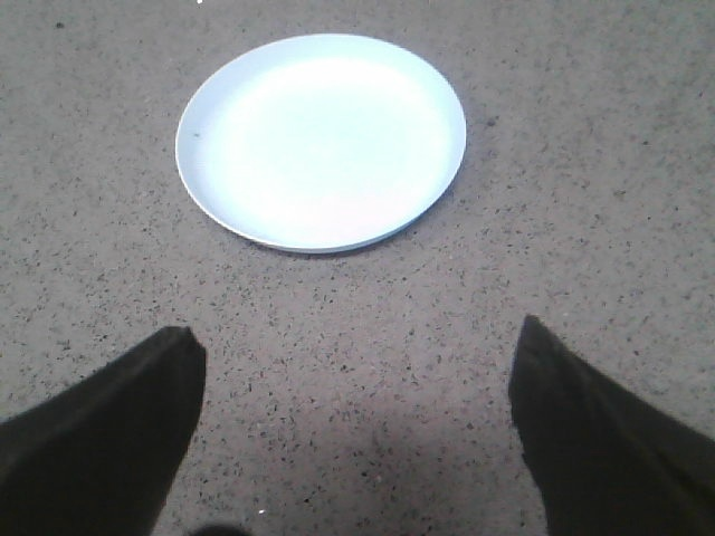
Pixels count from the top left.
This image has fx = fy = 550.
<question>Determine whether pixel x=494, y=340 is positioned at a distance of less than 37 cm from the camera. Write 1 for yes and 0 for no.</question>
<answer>1</answer>
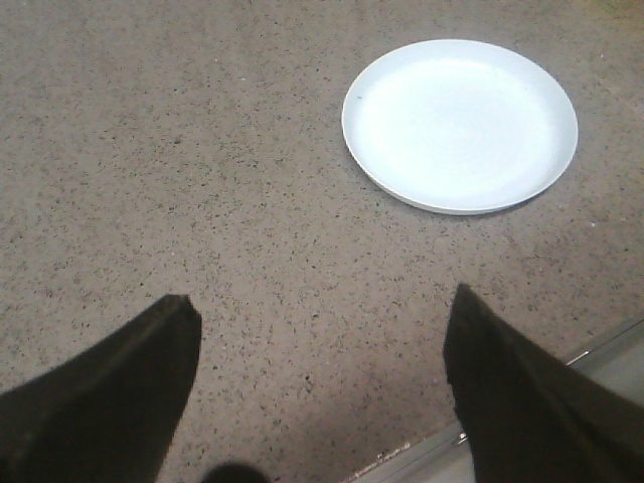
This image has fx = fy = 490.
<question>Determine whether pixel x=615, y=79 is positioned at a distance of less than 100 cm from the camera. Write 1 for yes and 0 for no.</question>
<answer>1</answer>
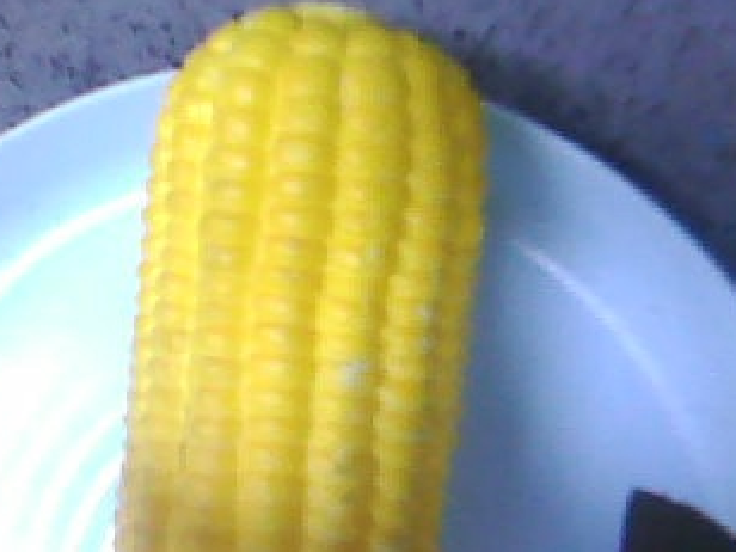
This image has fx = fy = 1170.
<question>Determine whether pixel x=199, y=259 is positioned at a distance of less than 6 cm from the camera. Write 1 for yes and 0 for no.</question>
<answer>0</answer>
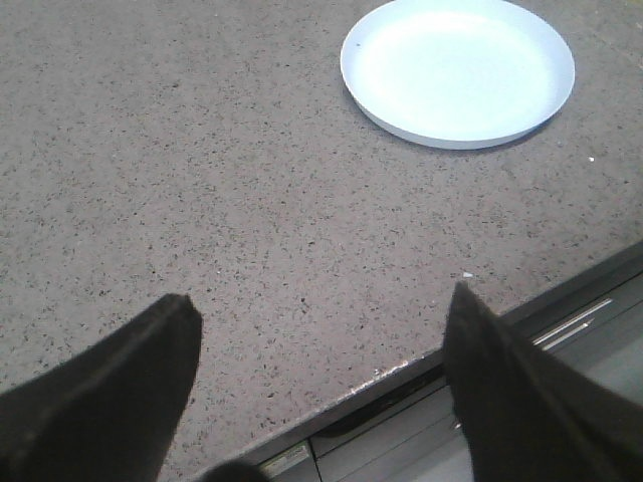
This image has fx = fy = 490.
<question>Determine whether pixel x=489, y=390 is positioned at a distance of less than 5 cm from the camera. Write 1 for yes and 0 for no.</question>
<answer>0</answer>
